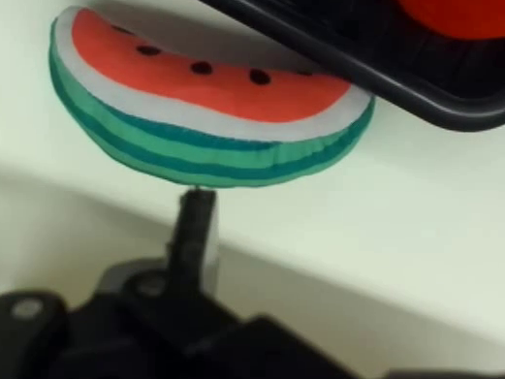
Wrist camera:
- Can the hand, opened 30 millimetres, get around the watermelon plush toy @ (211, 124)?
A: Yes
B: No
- B
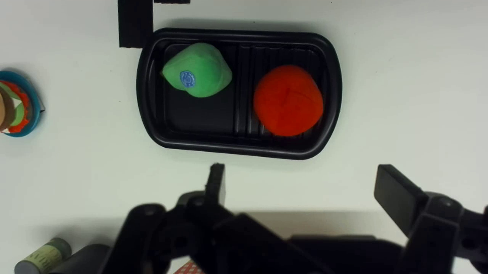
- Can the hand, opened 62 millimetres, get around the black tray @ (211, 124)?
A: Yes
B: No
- B
